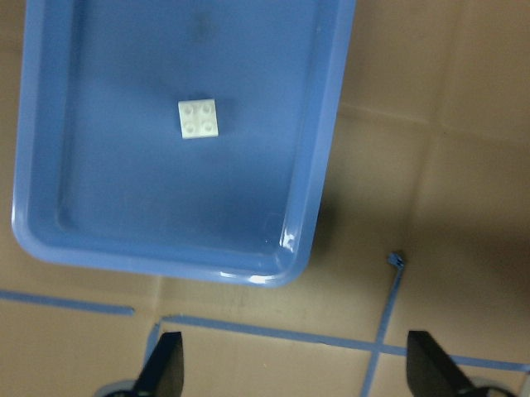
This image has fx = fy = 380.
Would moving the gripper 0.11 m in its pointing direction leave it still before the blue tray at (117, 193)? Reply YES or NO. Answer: YES.
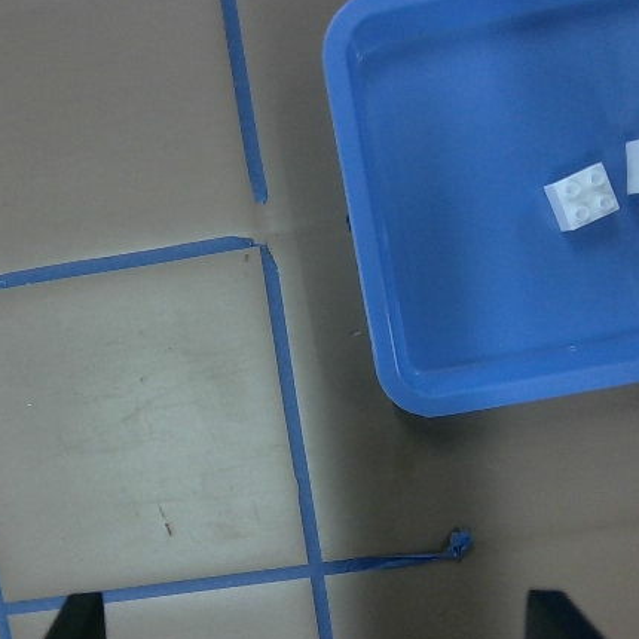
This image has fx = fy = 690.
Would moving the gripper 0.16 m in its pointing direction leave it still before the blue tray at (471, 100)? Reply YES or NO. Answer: YES.
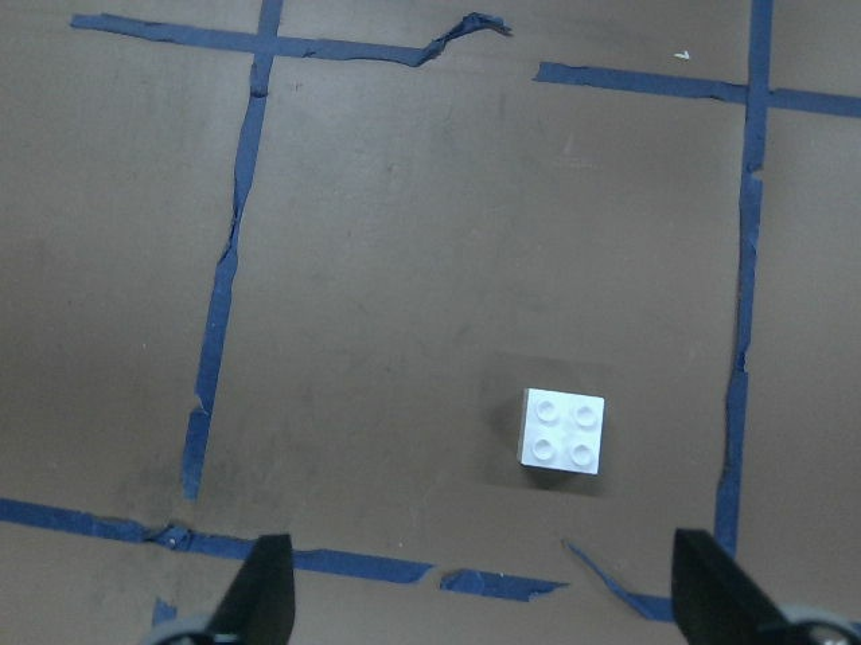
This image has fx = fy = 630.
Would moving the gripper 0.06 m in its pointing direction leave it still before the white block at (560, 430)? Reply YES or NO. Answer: YES.
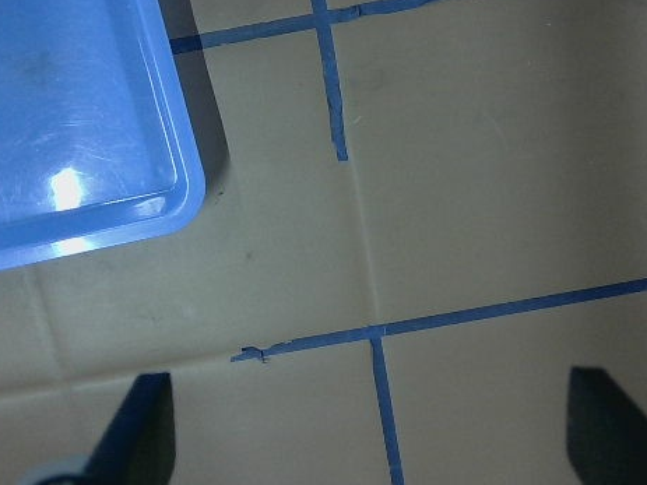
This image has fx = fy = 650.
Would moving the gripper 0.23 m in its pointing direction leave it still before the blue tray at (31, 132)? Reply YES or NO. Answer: YES.
